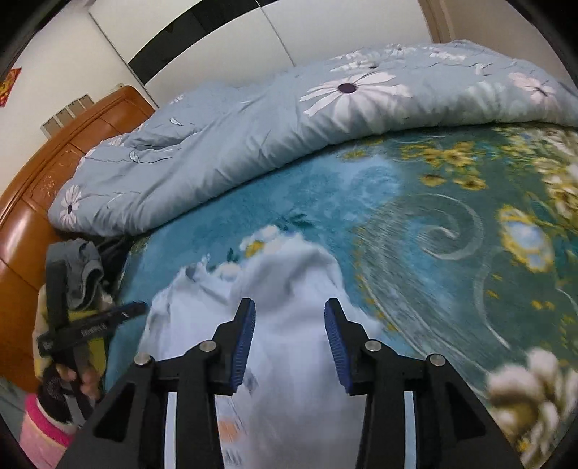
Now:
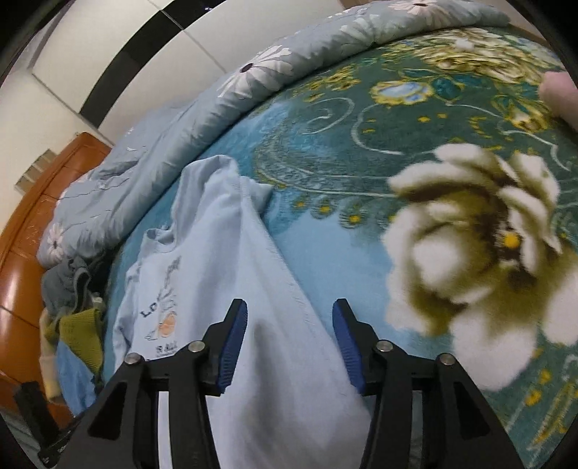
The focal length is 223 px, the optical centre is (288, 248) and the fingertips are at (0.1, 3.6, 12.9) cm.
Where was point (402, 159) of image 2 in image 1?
[508, 355]
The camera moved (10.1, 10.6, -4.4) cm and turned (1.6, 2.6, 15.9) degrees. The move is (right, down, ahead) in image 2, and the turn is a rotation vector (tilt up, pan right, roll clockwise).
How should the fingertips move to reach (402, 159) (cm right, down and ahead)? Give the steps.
Match in image 1: (508, 355)
Lens distortion: too large to triangulate
Estimated depth ≈ 14.4 cm
Right of the camera ≈ 8.7 cm
Down from the camera ≈ -6.8 cm
From the fingertips = (right, down, depth) - fingertips = (8.7, -6.8, 14.4) - (0.1, 3.6, 12.9) = (8.6, -10.4, 1.5) cm
Between the fingers? no
